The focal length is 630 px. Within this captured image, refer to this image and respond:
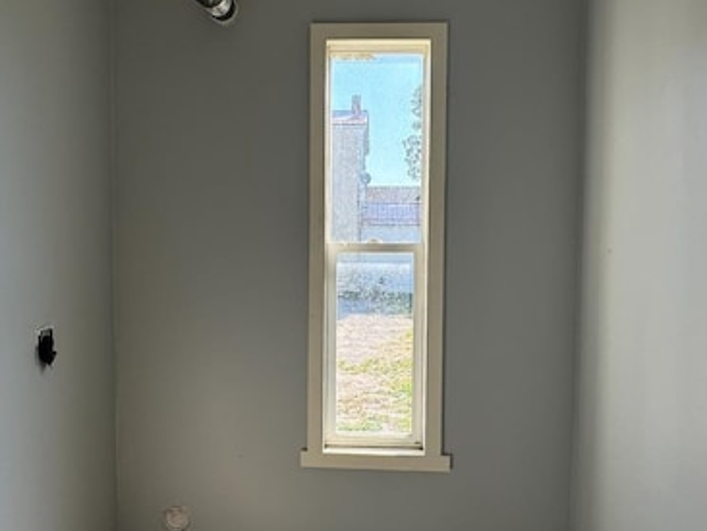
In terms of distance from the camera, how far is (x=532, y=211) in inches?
93.9

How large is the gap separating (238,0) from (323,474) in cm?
183

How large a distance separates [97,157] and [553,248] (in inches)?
67.5

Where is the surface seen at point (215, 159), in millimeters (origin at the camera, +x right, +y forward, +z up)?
(-530, 2392, 406)

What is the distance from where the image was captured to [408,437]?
251cm

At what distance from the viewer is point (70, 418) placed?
81.4 inches

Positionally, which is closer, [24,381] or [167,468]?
[24,381]

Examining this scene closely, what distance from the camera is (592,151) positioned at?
7.47 feet

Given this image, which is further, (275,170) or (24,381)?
(275,170)

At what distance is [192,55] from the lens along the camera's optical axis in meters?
2.37

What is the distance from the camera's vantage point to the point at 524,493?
2.44m

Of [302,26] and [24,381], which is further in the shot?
[302,26]

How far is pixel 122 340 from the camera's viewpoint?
7.97ft

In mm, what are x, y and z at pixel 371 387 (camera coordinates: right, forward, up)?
(70, 2512, -482)

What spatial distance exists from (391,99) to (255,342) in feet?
3.53

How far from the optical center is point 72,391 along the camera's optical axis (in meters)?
2.08

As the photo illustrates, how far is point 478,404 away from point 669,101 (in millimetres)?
1261

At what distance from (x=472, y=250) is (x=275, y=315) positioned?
31.1 inches

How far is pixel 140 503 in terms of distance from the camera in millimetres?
2456

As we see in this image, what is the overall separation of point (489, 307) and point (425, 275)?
0.27m

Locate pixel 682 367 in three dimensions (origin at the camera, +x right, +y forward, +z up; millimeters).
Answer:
(842, 1646, -262)
